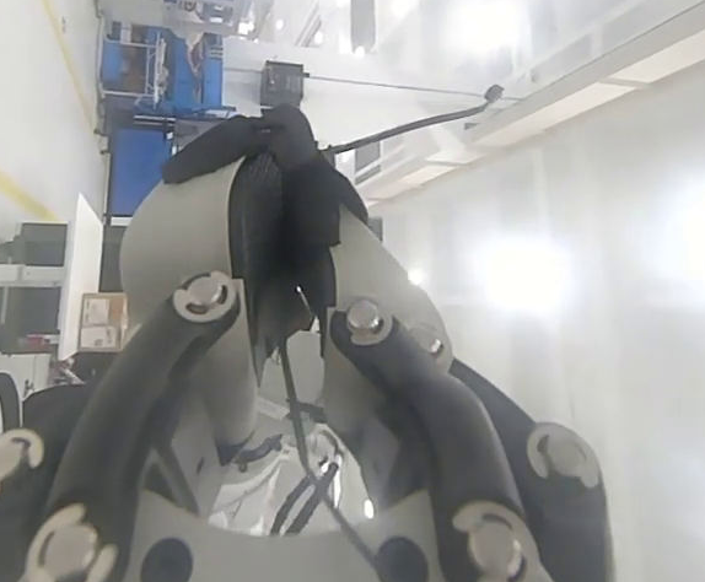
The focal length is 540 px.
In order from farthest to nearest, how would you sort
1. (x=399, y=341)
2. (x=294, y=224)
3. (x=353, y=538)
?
(x=294, y=224) > (x=399, y=341) > (x=353, y=538)

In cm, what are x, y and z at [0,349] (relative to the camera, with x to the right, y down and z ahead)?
(-196.1, 30.2, 298.4)

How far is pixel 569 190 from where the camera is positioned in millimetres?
5458

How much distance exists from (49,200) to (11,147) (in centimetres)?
105.6

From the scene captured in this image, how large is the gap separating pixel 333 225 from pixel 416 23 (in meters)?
7.12

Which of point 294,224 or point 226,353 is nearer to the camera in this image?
point 226,353

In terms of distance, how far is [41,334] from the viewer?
3057 mm

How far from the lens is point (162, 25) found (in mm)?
5168

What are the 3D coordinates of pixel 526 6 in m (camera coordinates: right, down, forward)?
(1.694, -2.805, 5.091)

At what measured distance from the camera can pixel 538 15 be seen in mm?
5058

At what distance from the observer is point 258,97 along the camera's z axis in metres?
6.06

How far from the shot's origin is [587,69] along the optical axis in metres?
4.76

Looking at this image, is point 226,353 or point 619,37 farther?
point 619,37

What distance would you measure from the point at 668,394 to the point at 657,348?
1.133 ft

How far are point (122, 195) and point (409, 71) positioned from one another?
3.72m

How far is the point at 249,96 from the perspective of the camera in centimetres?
603.8

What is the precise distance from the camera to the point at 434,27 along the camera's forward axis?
616.4 centimetres

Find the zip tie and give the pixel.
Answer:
(402, 129)
